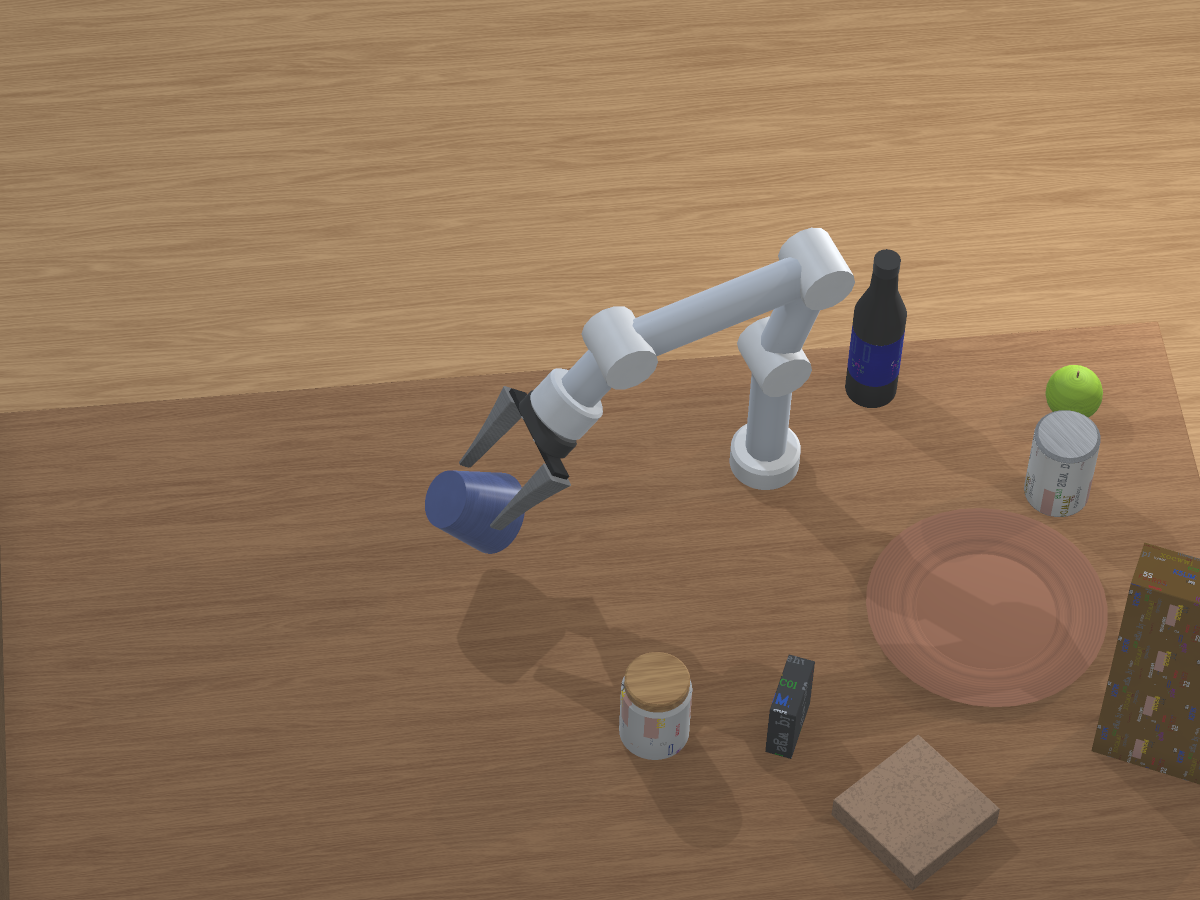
Operator: Could you estimate how far the box near (789,706) is from the camera?
Robot: Approx. 3.98 metres
Operator: camera to the spot at (228,33) distance pls
Robot: Approx. 5.57 metres
Operator: Tell me if the jar near (655,706) is beyond 2 metres from the camera. Reply YES or NO.
Robot: YES
Operator: What's the range from the camera to the can near (1062,463)?
Robot: Approx. 4.15 metres
Operator: What's the camera's distance to the bottle near (877,336)?
Robot: Approx. 4.22 metres
